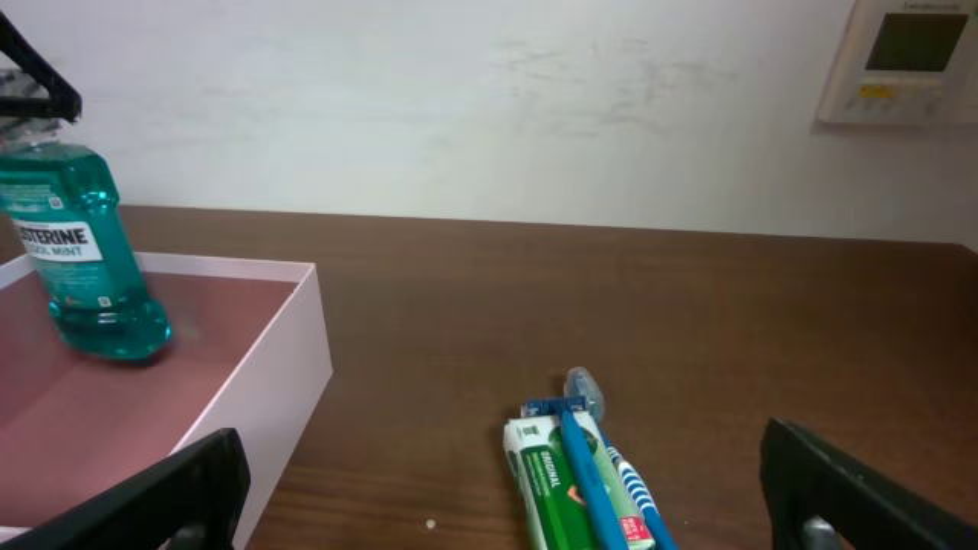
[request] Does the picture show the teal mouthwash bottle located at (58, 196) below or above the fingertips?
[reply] above
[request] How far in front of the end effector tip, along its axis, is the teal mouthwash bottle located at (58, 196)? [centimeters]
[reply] 19.1 cm
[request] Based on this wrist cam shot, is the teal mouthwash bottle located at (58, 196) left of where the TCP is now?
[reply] yes
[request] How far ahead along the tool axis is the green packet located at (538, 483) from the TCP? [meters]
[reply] 0.117 m
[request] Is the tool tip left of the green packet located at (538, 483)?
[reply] yes
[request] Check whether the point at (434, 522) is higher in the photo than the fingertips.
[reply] no
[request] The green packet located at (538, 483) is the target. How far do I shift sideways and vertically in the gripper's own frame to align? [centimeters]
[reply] 2.7 cm right, 13.5 cm down
